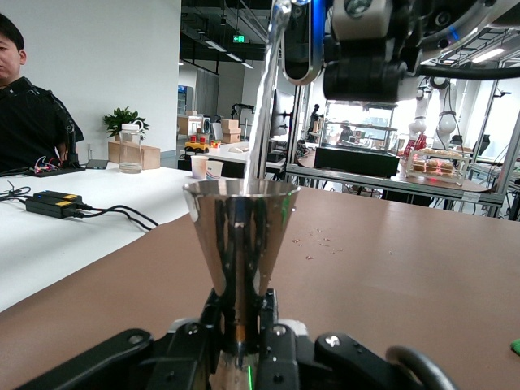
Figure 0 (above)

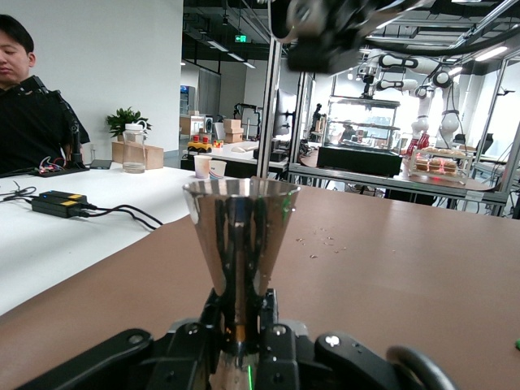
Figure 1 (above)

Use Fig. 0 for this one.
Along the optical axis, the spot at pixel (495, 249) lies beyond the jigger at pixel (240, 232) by 71.2 cm.
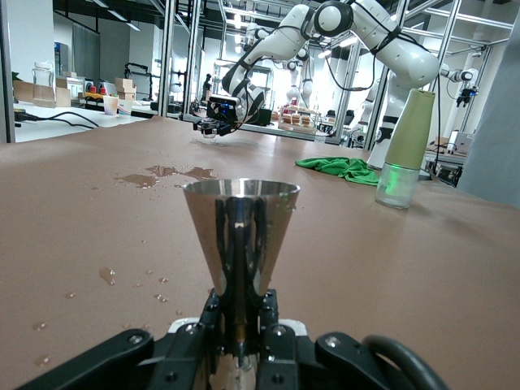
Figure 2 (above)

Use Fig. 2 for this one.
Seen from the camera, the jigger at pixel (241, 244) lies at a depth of 11.1 cm.
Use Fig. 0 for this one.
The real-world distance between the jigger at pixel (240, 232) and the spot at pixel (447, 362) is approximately 41.5 cm.
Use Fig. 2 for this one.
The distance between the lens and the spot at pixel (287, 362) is 9.4 cm.
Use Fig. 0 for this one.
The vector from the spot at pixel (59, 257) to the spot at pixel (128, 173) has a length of 77.0 cm.
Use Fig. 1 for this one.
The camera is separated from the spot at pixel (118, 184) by 109.3 cm.
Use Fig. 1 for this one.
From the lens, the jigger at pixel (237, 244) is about 11.4 cm away.
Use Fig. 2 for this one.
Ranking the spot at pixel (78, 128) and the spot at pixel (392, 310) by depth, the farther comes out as the spot at pixel (78, 128).
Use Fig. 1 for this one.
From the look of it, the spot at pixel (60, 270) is 51.2 cm from the camera.
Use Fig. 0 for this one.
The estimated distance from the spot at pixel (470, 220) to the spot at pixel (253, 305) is 119.0 cm.
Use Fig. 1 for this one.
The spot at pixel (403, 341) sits 41.5 cm from the camera.
